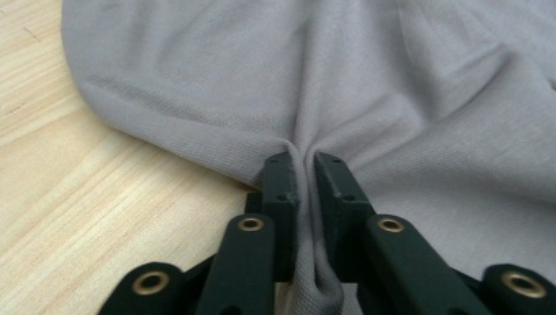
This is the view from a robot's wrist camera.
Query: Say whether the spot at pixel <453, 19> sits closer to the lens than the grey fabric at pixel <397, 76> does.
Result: No
